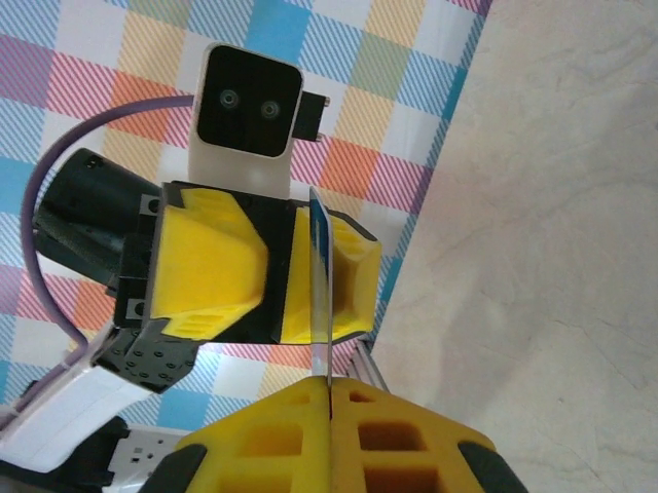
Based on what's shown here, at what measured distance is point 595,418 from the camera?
0.285m

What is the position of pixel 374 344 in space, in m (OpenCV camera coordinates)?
(0.088, 0.169, 0.707)

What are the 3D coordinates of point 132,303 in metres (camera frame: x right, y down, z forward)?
(-0.083, 0.024, 0.173)

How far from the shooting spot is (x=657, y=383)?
25.3 cm

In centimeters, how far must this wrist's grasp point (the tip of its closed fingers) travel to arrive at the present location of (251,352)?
70.4

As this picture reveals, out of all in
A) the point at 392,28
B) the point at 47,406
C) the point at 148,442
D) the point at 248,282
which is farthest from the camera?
the point at 392,28

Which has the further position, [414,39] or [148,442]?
[414,39]

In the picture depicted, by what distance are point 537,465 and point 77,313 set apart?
69.4 centimetres

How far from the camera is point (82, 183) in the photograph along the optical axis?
22.0 cm

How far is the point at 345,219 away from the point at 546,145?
326mm

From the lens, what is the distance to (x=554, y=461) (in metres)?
0.309

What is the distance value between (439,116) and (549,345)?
47.9 centimetres

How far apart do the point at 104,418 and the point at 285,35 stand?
0.582 meters

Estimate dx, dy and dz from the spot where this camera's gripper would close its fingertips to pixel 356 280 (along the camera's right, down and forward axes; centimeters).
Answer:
(0.8, -2.5, 2.7)

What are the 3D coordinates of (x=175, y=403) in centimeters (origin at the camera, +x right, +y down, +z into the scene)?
(-28.2, 29.5, 76.1)

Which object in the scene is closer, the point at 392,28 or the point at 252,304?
the point at 252,304

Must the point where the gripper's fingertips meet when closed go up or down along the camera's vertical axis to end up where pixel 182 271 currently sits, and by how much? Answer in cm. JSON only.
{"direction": "up", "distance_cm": 2.8}

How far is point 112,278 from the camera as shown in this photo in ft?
0.826

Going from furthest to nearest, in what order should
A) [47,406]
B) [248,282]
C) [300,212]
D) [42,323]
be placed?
[42,323]
[47,406]
[300,212]
[248,282]

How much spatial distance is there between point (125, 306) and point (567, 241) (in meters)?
0.347

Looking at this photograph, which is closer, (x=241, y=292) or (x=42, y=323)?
(x=241, y=292)

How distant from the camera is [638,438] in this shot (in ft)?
0.839

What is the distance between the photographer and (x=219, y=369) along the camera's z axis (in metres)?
0.756

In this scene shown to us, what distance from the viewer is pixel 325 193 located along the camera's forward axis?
27.96 inches

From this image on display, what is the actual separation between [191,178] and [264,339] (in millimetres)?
81

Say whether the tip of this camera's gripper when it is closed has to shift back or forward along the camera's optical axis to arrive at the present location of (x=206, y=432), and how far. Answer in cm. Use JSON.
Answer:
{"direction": "back", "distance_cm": 2.6}

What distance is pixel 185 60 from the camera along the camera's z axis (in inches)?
24.63
